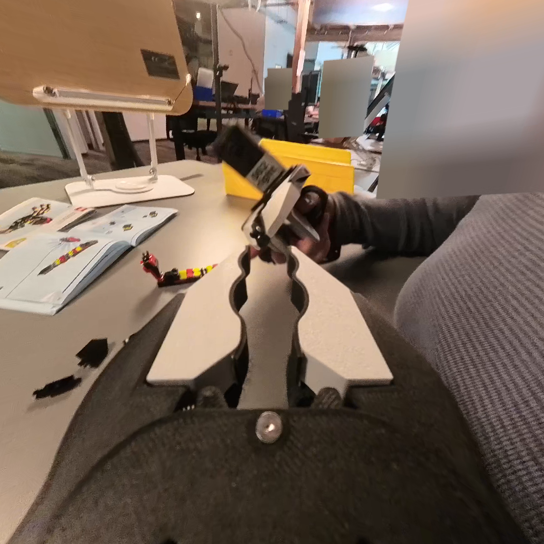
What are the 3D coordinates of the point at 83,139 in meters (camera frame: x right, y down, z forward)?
(-2.877, -2.028, 3.487)

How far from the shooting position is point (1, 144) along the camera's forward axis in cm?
322.9

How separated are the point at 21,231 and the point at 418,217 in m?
0.566

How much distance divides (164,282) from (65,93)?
0.349 m

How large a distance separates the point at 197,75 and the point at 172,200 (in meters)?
2.128

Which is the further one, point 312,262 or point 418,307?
point 418,307

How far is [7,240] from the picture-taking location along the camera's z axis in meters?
0.301

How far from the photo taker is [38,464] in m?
0.133

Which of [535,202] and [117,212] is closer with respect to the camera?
[535,202]

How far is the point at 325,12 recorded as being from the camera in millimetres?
4699

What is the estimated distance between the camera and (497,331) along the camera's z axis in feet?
0.416

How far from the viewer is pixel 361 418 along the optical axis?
5.2cm

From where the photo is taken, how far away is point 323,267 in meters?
0.337

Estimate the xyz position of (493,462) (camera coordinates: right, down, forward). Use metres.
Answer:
(0.103, 0.089, 0.106)

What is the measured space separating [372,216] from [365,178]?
0.741 m

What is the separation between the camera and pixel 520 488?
96mm

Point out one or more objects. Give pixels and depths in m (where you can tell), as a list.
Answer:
- grey table (206,212): 0.449 m
- yellow bin (312,165)
- snake-like lego model (176,272): 0.267 m

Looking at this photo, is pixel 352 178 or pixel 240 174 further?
pixel 352 178
